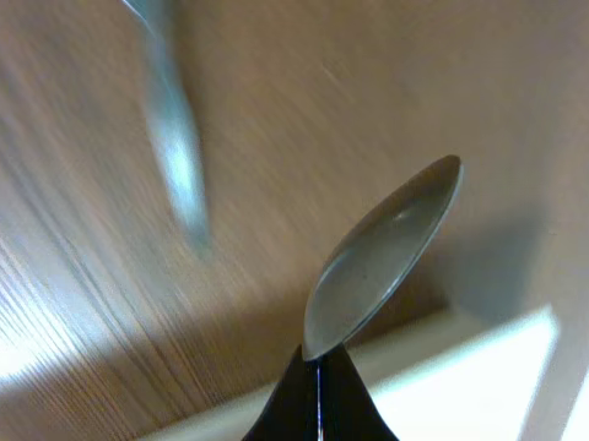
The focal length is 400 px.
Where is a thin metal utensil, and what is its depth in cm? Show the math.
Position in the image: (168, 110)
Edges: (147, 125), (192, 116)
Size in pixels = √((192 − 147)² + (125 − 116)²) = 46 px
True size ≈ 1.6 cm
Depth = focal length × true size ÷ size in pixels = 400 × 1.6 ÷ 46 = 13.9 cm
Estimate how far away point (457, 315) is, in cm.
27.1
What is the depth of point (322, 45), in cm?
15.4
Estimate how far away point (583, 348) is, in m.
0.402
